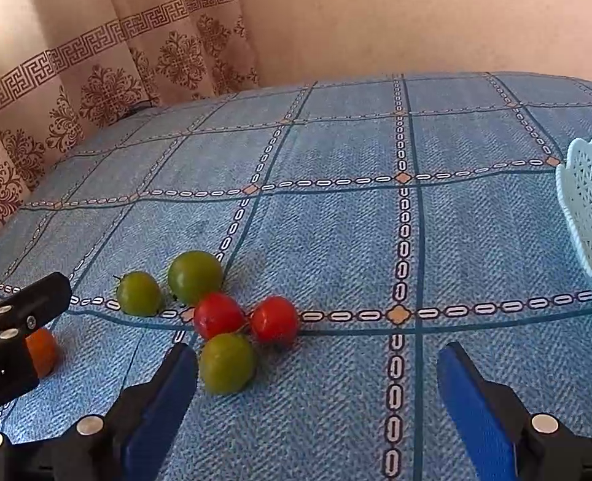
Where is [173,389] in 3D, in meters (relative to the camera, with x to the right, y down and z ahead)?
(-0.033, 0.039, 0.092)

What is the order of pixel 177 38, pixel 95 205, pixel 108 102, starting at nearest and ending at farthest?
pixel 95 205
pixel 108 102
pixel 177 38

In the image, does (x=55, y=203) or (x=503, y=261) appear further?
(x=55, y=203)

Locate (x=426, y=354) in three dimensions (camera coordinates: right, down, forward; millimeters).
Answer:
(63, 56, 171)

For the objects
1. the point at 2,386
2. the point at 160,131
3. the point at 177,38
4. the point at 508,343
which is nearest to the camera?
the point at 2,386

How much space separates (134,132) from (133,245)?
0.939ft

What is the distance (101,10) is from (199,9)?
1.610 feet

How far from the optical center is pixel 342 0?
922 mm

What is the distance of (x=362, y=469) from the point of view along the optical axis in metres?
0.137

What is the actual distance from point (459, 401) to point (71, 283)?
0.941ft

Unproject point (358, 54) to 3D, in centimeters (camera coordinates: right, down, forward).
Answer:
(18.2, -55.4, 101.9)

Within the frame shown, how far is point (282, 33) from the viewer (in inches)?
40.72

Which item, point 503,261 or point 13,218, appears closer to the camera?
point 503,261

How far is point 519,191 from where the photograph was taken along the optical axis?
0.236 meters

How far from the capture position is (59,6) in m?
0.478

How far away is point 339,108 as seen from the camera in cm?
41.4

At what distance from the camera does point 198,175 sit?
13.91 inches

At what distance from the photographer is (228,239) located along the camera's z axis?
0.901 ft

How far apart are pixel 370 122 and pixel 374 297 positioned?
0.722ft

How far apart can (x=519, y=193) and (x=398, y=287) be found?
122mm

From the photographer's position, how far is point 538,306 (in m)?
0.169

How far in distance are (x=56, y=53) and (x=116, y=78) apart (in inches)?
5.43
